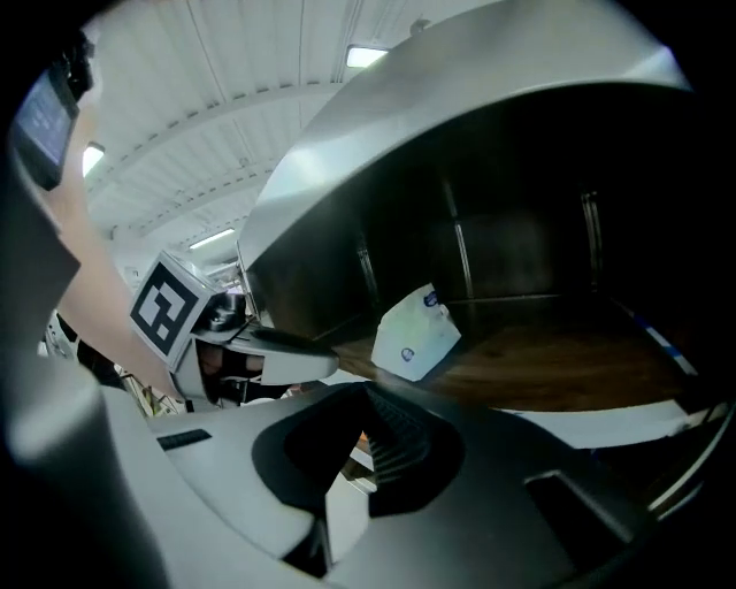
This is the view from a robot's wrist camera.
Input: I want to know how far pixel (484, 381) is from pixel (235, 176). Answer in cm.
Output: 343.9 cm
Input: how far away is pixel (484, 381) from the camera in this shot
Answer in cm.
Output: 16.9 cm
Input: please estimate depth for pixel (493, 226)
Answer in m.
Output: 0.353 m
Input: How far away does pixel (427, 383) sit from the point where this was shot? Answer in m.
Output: 0.198 m
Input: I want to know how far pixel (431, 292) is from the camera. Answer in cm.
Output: 25.9 cm
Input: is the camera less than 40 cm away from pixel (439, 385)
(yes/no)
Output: yes
